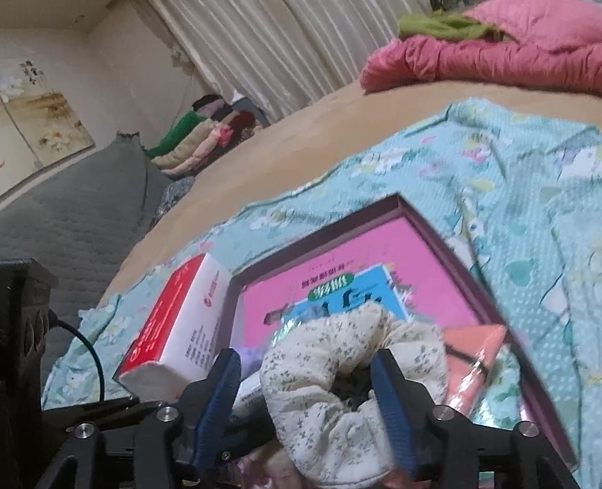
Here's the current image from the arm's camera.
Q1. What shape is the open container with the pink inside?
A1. It is rectangular.

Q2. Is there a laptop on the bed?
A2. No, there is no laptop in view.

Q3. For the log: distance between point [491, 162] and the orange packet at [479, 357]?
A3. ~291 millimeters.

Q4. Calculate the distance from point [190, 335] to point [229, 87].
A4. ~2760 millimeters.

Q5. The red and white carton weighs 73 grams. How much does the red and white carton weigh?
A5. 73 grams

Q6. In the actual world, point [342, 264] is how far from the cream floral scrunchie at [353, 381]?
A6. ~177 millimeters.

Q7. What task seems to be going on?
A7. Picking up or placing a cream fabric item

